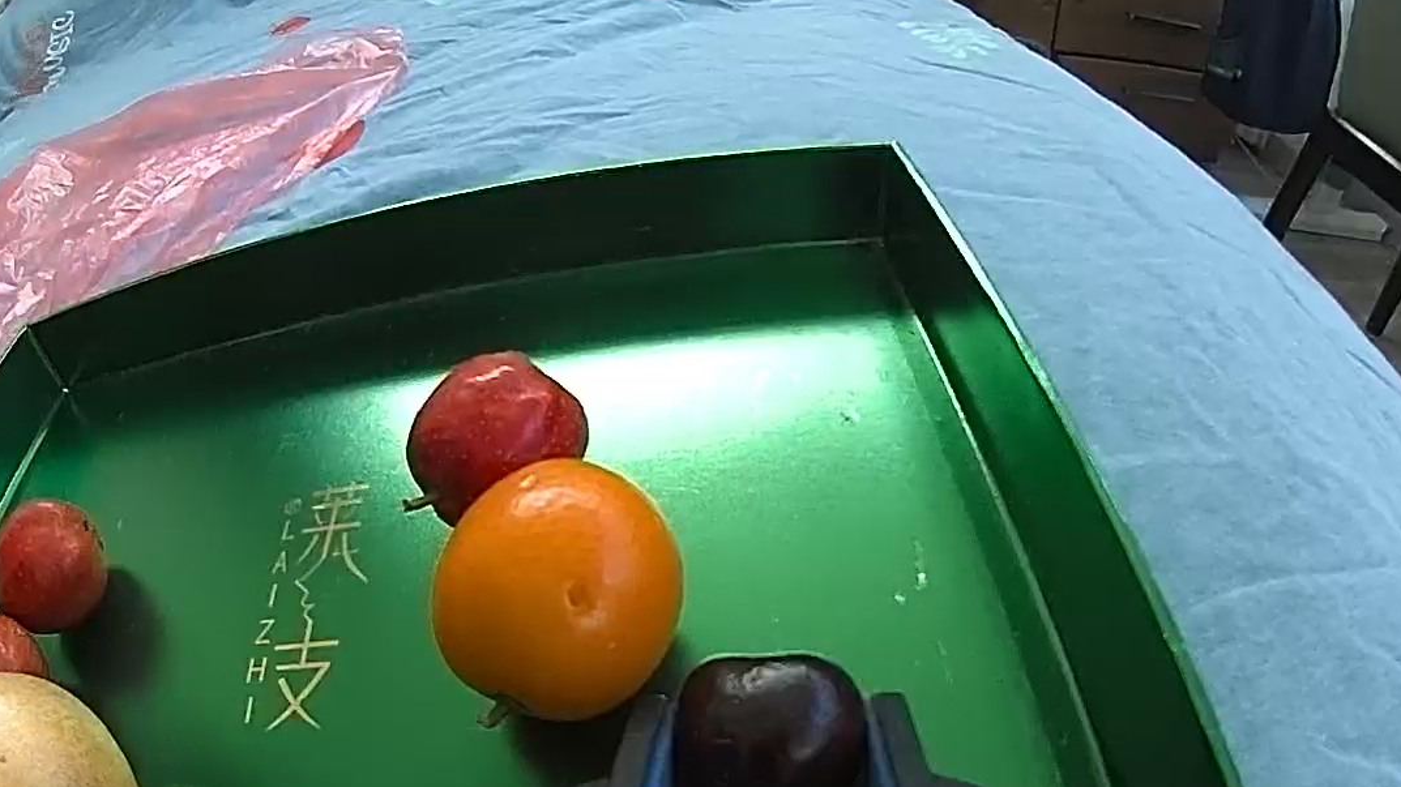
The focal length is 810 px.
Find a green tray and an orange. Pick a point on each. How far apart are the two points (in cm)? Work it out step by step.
Green tray: at (778, 338), depth ≈ 19.5 cm
Orange: at (562, 568), depth ≈ 11.1 cm
Offset in the image plane ≈ 6.0 cm
Depth offset = 19.5 - 11.1 = 8.4 cm
Total distance = √(offset in the image plane² + depth offset²) = √(6.0² + 8.4²) = 10.3 cm
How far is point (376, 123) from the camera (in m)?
0.32
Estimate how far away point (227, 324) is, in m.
0.20
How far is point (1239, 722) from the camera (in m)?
0.12
